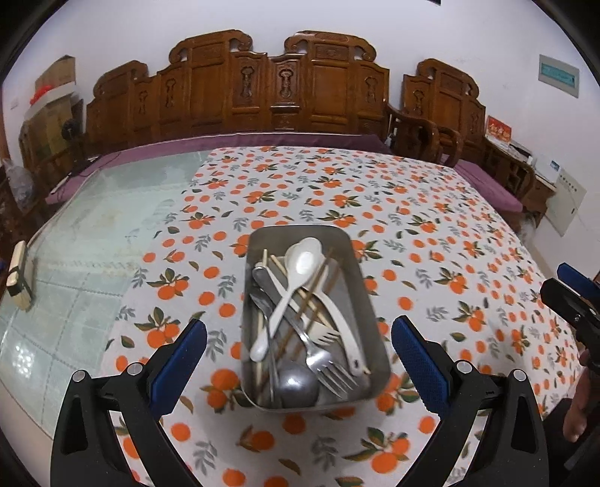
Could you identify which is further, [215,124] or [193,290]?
[215,124]

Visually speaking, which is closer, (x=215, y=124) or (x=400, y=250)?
(x=400, y=250)

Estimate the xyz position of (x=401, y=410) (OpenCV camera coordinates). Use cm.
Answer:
(10.4, 15.8, 17.9)

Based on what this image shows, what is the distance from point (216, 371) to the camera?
0.669 ft

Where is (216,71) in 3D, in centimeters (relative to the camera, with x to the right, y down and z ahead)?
(-47.8, -105.3, 94.8)

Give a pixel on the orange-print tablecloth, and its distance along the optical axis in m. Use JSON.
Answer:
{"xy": [431, 210], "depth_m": 0.446}

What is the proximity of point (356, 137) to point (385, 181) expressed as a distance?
0.759 metres

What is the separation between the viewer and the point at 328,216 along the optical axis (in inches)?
15.66

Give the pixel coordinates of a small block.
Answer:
(19, 277)

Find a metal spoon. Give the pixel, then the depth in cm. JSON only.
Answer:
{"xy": [296, 386], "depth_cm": 19.9}

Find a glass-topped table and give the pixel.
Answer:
(94,232)

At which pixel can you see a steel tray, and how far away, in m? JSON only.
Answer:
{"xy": [369, 307], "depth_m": 0.215}

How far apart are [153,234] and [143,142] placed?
128.2cm

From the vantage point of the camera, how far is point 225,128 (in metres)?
1.135

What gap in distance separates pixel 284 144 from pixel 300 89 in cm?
41.0

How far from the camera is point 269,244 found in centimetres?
30.0

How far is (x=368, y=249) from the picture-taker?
0.344 m

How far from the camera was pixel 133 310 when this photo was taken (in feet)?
0.788

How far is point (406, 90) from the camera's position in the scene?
3.368ft

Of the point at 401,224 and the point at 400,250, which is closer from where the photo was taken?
the point at 400,250

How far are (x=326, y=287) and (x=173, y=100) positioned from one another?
1.453 meters

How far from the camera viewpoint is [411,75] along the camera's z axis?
3.222 ft
